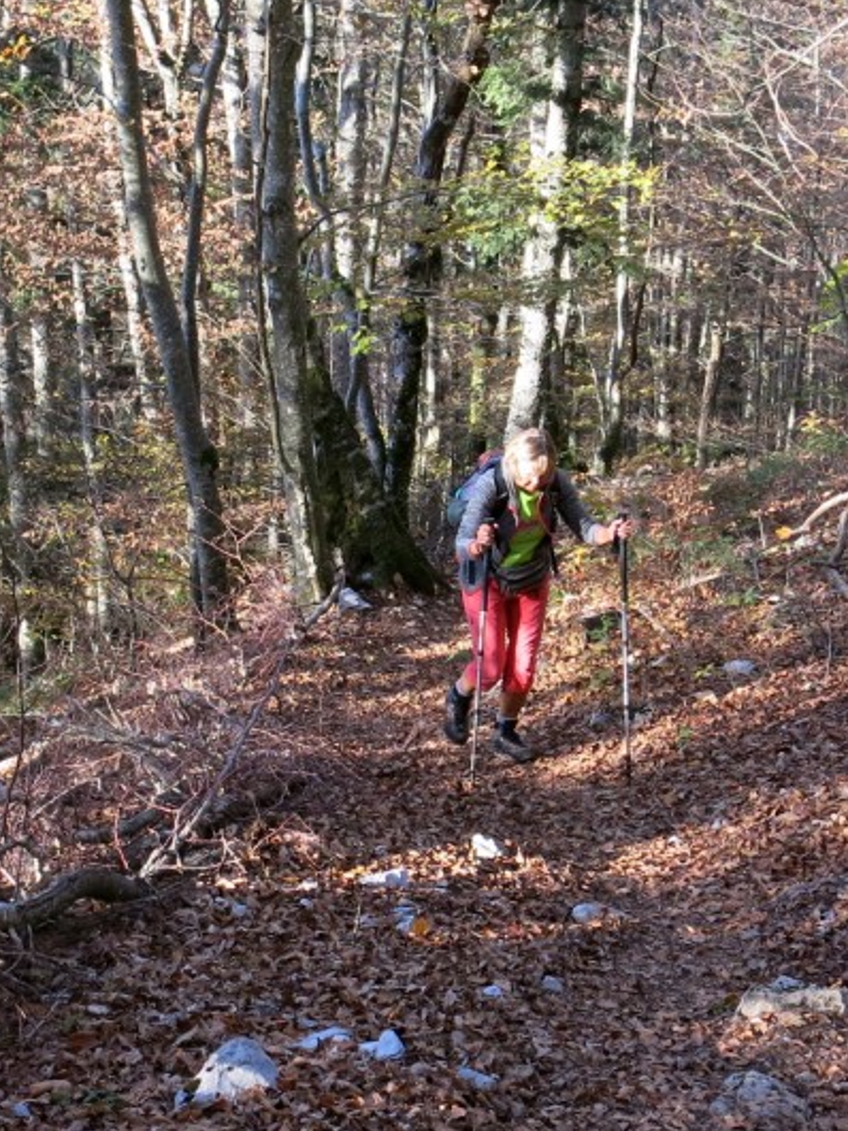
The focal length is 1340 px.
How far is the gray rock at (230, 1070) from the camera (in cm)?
434.8
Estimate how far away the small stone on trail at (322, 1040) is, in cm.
475.0
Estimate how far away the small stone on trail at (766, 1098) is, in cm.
476.6
